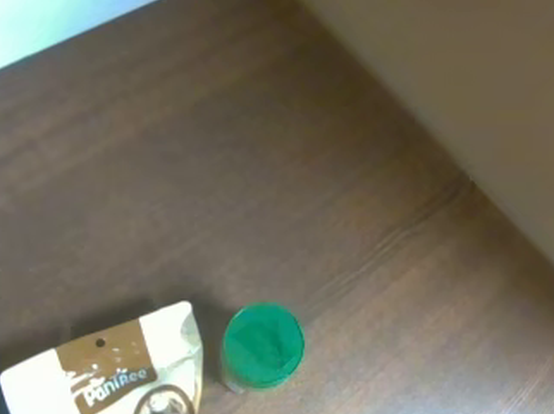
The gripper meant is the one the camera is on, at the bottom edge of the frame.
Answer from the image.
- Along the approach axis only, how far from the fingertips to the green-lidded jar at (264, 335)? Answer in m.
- 0.292 m more.
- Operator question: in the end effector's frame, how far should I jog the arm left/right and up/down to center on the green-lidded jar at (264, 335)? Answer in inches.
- It's 1.2 in left and 8.7 in down in the gripper's frame.
